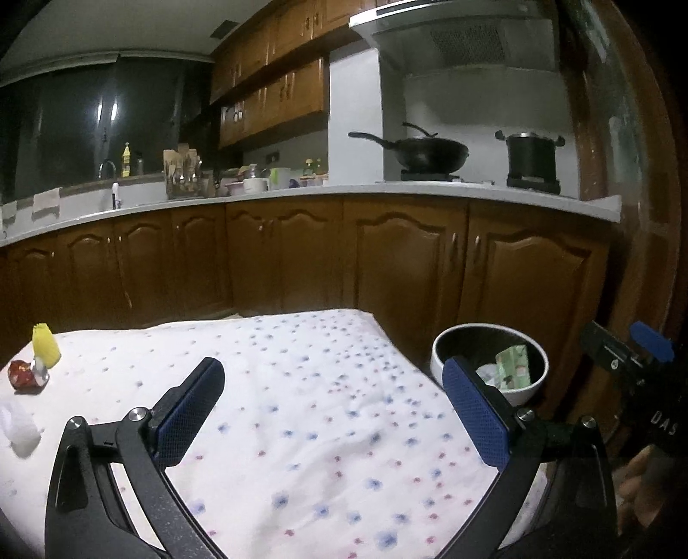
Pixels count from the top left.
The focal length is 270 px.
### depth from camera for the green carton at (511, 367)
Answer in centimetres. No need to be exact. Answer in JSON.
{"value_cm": 31}

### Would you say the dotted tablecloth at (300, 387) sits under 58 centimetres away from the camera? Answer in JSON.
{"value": true}

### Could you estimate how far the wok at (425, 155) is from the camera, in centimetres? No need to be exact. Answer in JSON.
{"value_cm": 87}

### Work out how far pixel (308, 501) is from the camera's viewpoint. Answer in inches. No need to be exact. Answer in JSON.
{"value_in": 7}

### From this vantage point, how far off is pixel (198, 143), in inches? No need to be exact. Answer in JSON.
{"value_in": 72}

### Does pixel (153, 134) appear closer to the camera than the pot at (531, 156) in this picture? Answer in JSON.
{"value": false}

